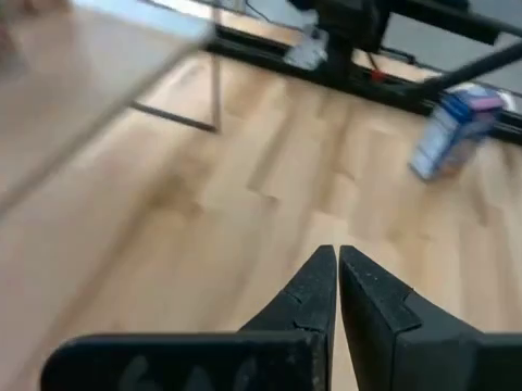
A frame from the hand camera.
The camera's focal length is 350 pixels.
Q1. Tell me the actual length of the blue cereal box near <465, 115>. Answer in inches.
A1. 5.2 inches

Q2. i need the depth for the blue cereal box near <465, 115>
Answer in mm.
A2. 410 millimetres

